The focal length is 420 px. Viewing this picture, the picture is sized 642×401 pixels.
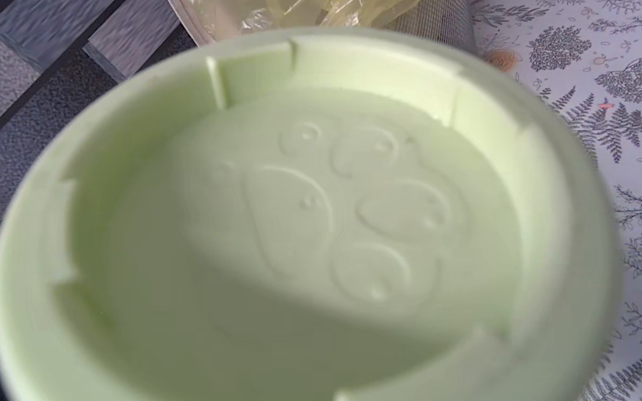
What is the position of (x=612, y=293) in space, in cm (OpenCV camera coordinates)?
(3.4, 1.0, 5.1)

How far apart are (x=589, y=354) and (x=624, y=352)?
0.310 meters

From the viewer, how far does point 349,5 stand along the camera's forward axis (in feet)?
0.840

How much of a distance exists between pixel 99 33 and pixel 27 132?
0.172 metres

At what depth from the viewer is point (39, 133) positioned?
613 mm

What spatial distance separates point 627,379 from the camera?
283 mm

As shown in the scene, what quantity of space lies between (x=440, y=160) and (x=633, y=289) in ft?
1.041

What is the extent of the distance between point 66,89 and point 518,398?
0.724m

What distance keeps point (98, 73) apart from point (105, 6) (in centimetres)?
9.5

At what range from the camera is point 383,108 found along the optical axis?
0.251 feet

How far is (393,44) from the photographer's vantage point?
0.074m

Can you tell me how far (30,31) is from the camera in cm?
56.3

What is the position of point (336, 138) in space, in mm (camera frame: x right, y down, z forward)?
(3, -10, 74)

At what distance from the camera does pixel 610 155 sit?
35.8 cm

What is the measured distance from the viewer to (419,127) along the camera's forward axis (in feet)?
0.241

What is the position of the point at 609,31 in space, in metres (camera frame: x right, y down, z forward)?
(0.294, -0.162, 0.420)

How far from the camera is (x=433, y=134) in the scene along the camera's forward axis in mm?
73
